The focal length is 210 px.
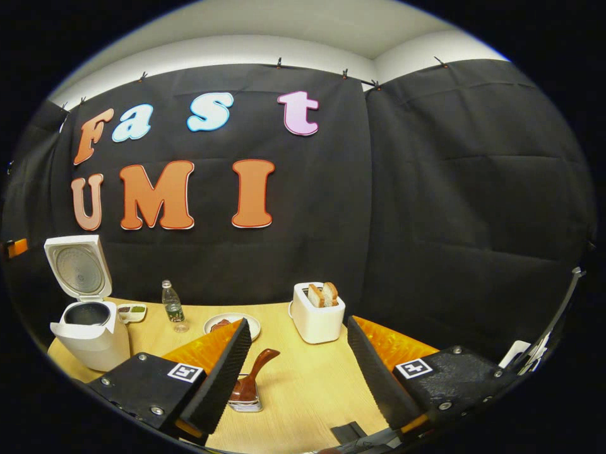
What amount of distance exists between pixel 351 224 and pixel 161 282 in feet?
3.01

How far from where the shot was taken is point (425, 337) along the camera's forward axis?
21.61 inches

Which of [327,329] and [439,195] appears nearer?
[327,329]

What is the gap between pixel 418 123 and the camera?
0.63m

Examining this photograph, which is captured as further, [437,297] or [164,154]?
[164,154]

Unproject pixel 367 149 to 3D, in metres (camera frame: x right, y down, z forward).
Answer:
(0.311, -0.422, 0.866)

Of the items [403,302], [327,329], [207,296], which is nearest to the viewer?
[327,329]

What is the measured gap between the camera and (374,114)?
0.84 meters

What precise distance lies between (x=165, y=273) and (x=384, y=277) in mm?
950

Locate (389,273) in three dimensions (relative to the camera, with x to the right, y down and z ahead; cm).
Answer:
(36.3, 21.7, 76.8)

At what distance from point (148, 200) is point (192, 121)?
41.4 cm

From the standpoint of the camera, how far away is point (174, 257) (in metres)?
0.71

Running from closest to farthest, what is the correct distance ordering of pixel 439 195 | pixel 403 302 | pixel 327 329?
pixel 327 329 → pixel 439 195 → pixel 403 302

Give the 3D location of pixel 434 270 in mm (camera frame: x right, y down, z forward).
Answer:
(467, 171, 589)

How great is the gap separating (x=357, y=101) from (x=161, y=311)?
57.73 inches

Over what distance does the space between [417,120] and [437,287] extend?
75.3cm

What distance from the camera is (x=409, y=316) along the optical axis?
0.64 metres

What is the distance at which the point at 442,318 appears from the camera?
51.6cm

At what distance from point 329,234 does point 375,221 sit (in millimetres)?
222

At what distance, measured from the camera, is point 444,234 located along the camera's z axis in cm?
57.1

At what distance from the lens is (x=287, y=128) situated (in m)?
0.75

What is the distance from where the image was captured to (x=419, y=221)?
666 millimetres
